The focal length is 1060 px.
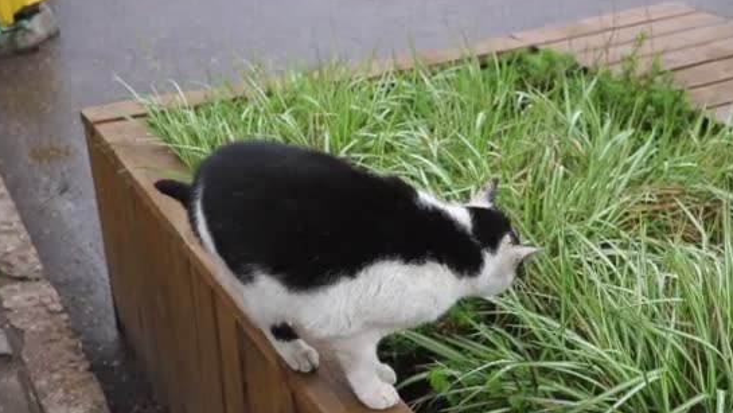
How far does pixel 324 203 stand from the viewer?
1593mm

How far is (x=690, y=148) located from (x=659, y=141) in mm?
79

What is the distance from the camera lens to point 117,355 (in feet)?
10.4

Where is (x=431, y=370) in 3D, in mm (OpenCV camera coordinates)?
(118, 299, 1921)

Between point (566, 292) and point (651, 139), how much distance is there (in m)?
0.72

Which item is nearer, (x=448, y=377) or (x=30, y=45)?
(x=448, y=377)

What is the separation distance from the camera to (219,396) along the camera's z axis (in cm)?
241

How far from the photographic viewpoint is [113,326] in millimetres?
3268

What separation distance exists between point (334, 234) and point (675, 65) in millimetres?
1967

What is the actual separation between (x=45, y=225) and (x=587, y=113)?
1.98m

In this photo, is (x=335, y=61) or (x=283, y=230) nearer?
(x=283, y=230)

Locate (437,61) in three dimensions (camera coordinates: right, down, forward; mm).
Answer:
(216, -440, 3197)

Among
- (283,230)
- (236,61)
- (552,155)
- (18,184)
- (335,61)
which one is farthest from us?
(236,61)

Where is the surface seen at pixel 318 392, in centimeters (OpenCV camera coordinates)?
(-8, 32, 181)

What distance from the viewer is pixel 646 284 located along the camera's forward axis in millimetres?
2041

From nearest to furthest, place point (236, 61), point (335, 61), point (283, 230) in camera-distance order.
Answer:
1. point (283, 230)
2. point (335, 61)
3. point (236, 61)

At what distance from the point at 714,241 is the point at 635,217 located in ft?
0.62

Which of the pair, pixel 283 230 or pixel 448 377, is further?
pixel 448 377

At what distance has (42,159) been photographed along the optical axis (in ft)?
13.5

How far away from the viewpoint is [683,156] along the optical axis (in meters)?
2.54

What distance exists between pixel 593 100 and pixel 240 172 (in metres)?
1.51

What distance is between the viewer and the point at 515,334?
203 centimetres

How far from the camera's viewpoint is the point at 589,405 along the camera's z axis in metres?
1.74
